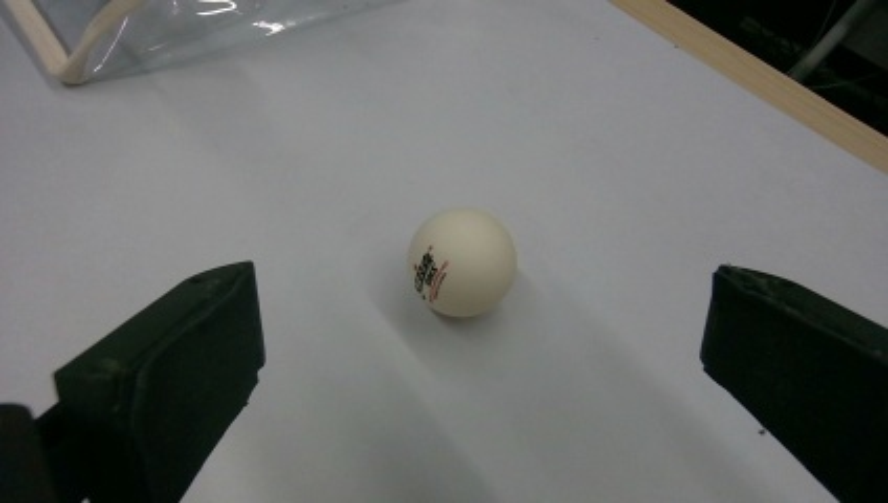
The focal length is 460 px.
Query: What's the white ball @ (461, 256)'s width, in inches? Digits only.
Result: 1.5
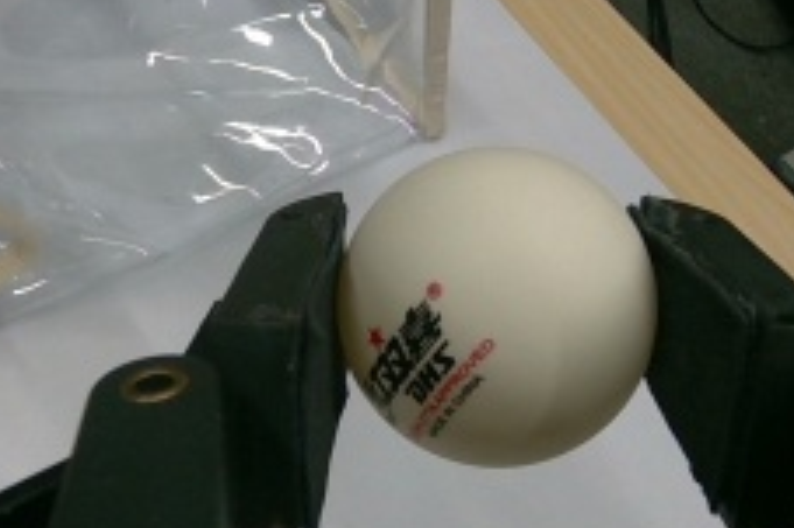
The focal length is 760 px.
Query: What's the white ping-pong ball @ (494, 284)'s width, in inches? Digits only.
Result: 1.4
